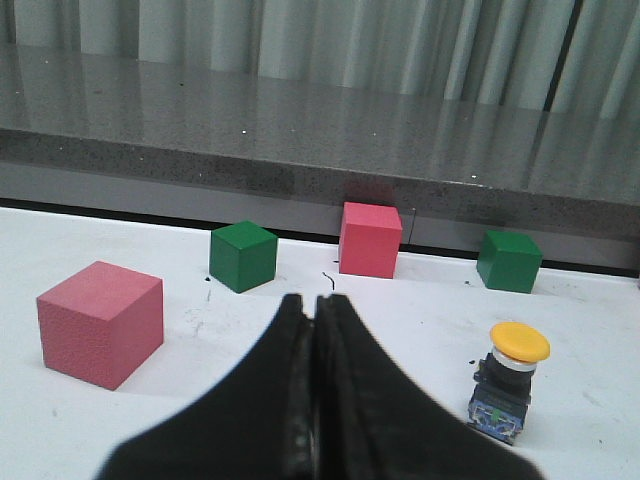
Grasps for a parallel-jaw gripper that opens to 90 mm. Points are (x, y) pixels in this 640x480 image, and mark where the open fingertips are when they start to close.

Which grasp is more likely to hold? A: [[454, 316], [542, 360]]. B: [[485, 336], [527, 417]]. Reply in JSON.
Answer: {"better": "B", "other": "slips"}

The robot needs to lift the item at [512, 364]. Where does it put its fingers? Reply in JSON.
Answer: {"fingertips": [[464, 356], [555, 395]]}

